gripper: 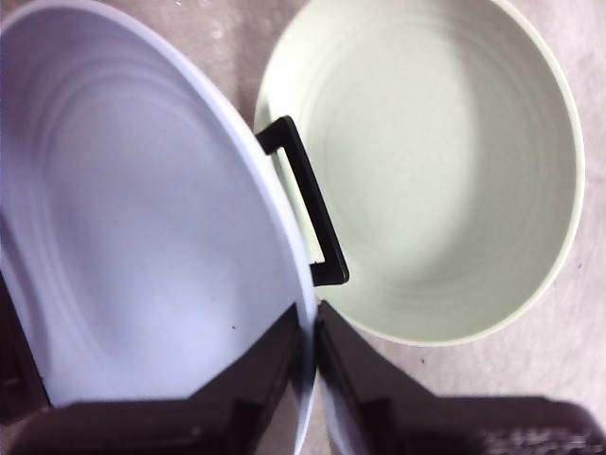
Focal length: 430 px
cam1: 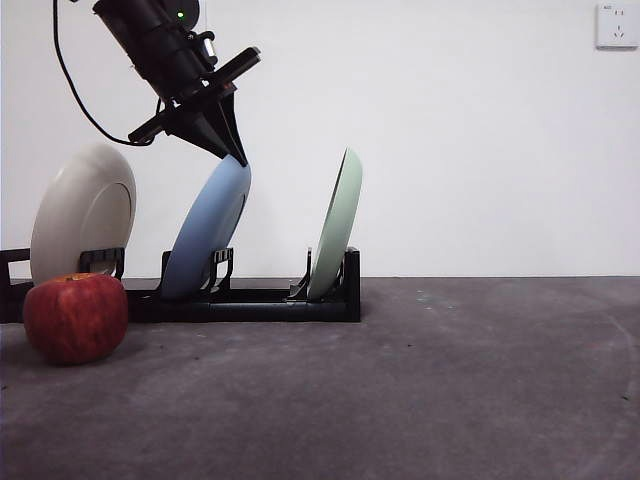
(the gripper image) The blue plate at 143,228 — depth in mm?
173 millimeters
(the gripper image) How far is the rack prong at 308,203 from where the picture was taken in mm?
263 millimeters
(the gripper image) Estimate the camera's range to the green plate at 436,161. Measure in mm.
239 millimeters
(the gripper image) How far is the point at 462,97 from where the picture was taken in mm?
221 millimeters
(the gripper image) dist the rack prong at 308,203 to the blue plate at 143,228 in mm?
113 millimeters
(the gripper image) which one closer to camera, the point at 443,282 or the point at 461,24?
the point at 461,24
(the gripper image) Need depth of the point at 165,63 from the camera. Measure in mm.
136 millimeters
